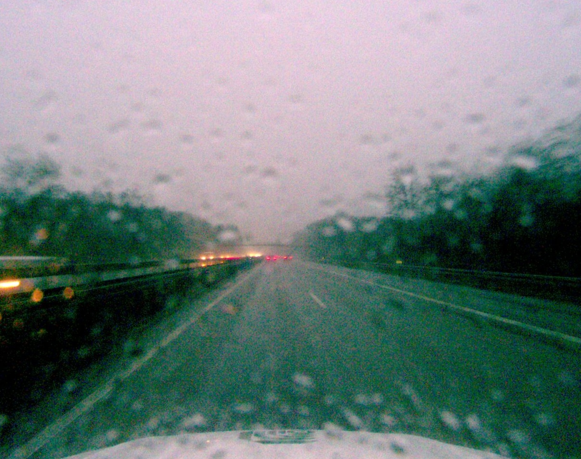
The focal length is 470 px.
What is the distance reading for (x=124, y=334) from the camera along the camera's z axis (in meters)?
8.71

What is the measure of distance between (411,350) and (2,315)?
6.15 m

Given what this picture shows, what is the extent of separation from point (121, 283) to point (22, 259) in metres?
3.31

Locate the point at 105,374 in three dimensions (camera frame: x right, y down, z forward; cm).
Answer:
(-236, 181, 573)

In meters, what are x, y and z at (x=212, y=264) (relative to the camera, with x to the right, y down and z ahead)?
(-5.47, 2.43, 31.97)

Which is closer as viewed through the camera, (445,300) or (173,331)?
(173,331)

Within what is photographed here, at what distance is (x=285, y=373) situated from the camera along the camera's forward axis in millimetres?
5964

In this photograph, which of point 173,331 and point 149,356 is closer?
point 149,356

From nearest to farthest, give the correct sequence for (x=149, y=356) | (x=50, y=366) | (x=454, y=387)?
(x=454, y=387)
(x=50, y=366)
(x=149, y=356)

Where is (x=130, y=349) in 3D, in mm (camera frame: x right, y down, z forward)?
(-2645, 1945, 7453)

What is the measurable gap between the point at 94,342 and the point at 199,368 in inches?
91.9

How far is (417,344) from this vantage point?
311 inches

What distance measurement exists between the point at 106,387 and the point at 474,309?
10.3 meters

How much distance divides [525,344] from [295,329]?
13.7ft

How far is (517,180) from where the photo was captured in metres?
46.5

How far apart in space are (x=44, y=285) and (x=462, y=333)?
36.7ft

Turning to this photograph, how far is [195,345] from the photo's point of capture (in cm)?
775

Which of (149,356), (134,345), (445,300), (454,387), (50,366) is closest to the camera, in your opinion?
(454,387)

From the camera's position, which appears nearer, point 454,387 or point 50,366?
point 454,387

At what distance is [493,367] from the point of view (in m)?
6.11

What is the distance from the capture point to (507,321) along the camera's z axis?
35.0 ft

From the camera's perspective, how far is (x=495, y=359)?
6.68 metres

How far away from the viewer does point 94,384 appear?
218 inches
